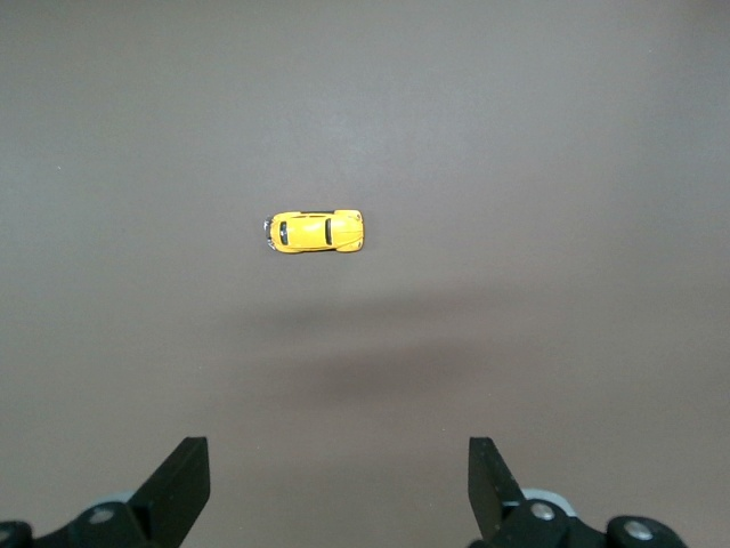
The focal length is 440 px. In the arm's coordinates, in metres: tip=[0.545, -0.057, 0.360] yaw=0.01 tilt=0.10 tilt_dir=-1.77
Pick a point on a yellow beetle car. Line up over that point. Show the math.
Yellow beetle car: at (292, 231)
Going straight down, the gripper lands at: (366, 274)
Error right in the picture ≈ -0.078 m
Error up in the picture ≈ 0.056 m
Picture right, in the arm's axes = (cos(yaw), sin(yaw)) = (cos(0.01), sin(0.01)) = (1.000, 0.010)
Picture up, in the arm's axes = (-sin(yaw), cos(yaw)) = (-0.010, 1.000)
Move = error right × picture right + error up × picture up = -0.078 × (1.000, 0.010) + 0.056 × (-0.010, 1.000) = (-0.079, 0.055) m
Goal = tip + move = (0.545, -0.057) + (-0.079, 0.055) = (0.466, -0.002) m
Length of the move = √((-0.079)² + 0.055²) = 0.096 m
Already lined up (within 0.02 m)? 0.096 ≥ 0.02, so no
